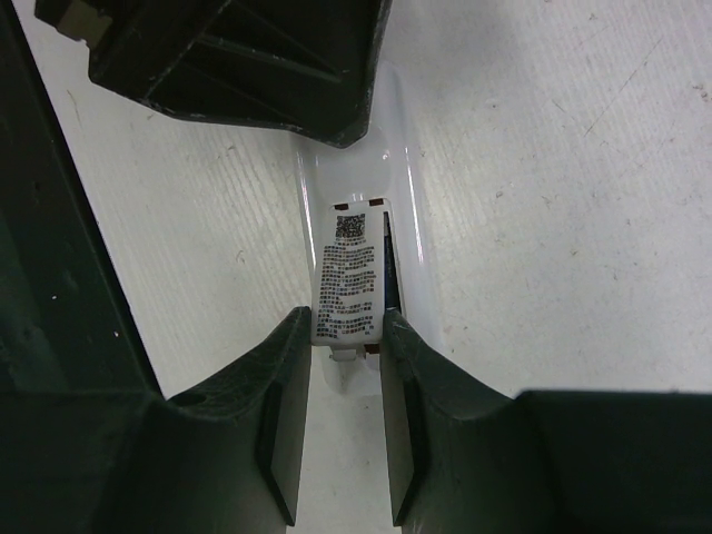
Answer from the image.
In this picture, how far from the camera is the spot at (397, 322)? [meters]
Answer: About 0.129 meters.
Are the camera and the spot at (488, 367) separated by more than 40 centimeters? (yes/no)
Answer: No.
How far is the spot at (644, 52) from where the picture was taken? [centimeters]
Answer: About 17.5 centimeters.
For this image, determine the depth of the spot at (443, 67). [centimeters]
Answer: About 18.2 centimeters.
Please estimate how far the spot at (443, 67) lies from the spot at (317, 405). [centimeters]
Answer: About 15.6 centimeters.
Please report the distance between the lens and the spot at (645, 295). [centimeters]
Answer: About 18.1 centimeters.
